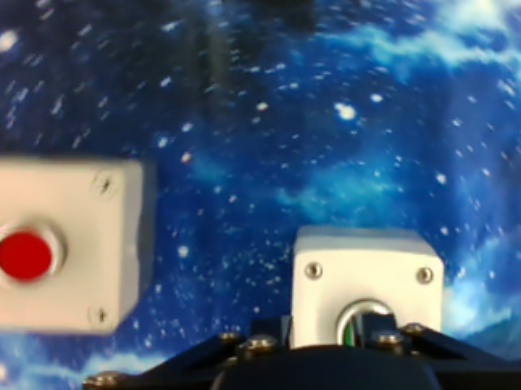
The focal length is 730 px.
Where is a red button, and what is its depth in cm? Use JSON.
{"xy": [23, 253], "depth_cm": 31.2}
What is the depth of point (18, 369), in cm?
40.9
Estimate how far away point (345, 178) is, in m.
0.410
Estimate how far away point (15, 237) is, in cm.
31.1
